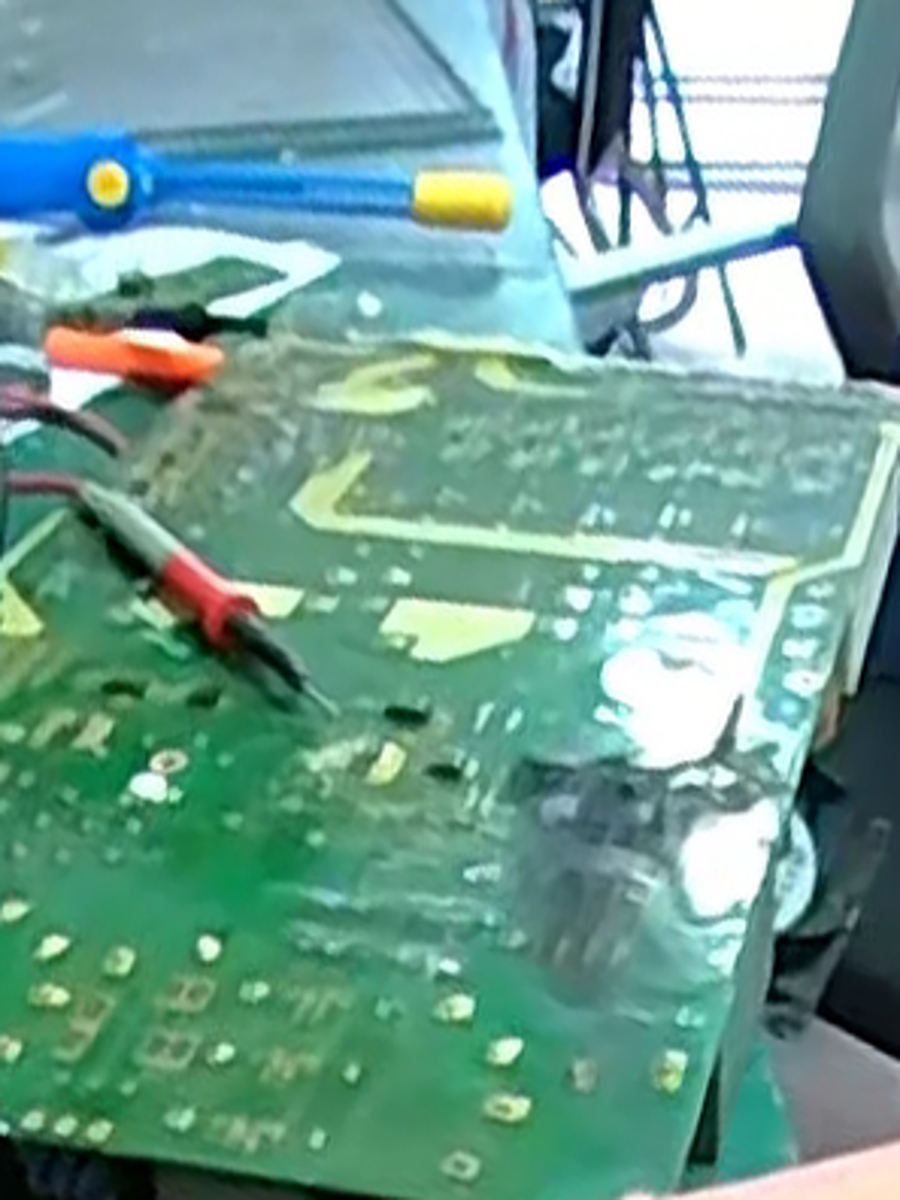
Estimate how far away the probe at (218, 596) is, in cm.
49.2
